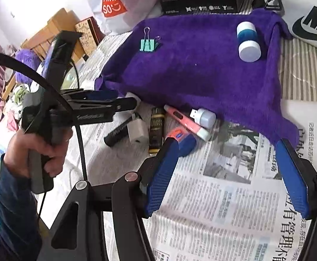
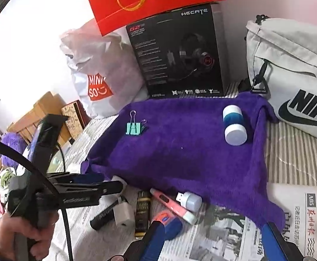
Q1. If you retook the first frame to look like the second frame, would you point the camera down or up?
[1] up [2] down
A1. [1] up

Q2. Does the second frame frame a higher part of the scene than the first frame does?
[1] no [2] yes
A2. [2] yes

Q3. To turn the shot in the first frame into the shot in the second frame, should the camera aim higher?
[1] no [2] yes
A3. [2] yes

